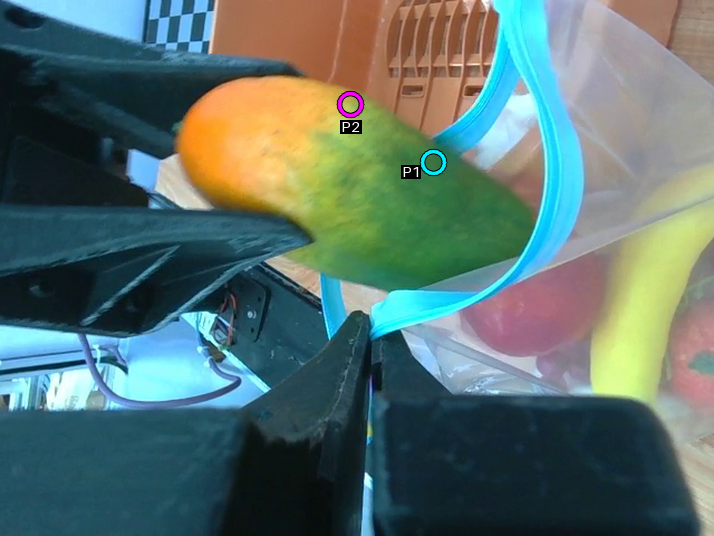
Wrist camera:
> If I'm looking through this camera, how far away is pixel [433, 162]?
15.4 cm.
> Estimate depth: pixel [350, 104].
14.4 cm.
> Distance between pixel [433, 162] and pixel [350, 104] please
3.2 cm.
